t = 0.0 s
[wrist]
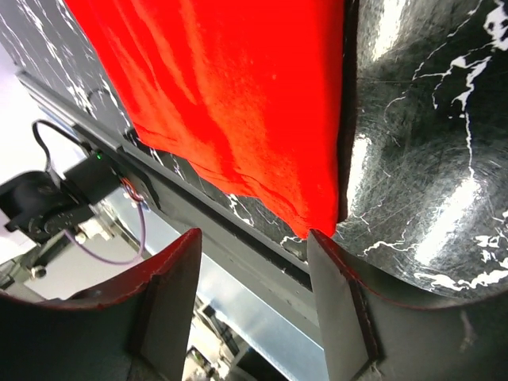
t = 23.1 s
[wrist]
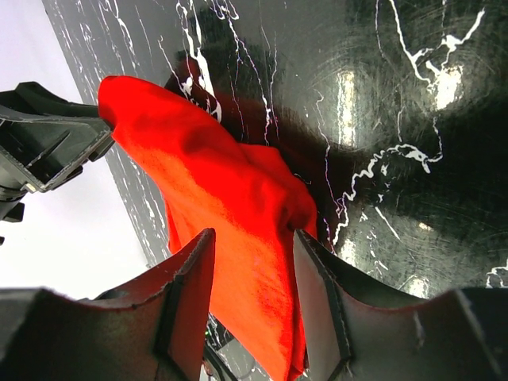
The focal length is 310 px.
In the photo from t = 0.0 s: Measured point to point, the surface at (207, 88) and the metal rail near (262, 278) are 9 in apart.
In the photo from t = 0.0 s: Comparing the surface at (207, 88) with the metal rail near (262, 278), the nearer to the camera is the surface at (207, 88).
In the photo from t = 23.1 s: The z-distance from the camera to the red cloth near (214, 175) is 7 in.
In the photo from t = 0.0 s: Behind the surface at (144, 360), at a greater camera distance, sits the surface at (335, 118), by 2 in.
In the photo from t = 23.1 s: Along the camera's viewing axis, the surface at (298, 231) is 5 in out.
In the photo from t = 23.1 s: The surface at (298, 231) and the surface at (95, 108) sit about 11 in from each other.
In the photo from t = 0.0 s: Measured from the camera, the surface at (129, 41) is 8 in away.
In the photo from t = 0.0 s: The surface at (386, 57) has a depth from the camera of 4 in.
